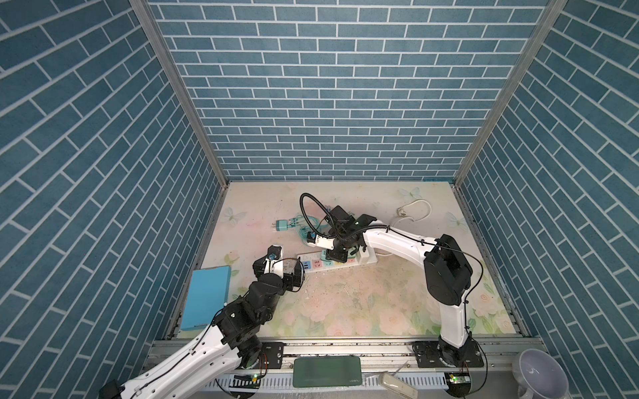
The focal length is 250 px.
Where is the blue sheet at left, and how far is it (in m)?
(207, 292), 0.850 m
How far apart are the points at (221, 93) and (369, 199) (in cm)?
76.3
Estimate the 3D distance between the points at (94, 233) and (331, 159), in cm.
86.7
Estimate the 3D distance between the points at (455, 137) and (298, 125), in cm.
68.8
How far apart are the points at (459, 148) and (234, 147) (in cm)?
103.5
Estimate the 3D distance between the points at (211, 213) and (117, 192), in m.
0.529
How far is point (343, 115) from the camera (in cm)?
100.2
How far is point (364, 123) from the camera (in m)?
1.028
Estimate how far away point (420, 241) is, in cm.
55.4
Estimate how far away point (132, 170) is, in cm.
69.2
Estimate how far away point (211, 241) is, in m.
1.018
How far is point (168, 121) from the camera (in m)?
0.857
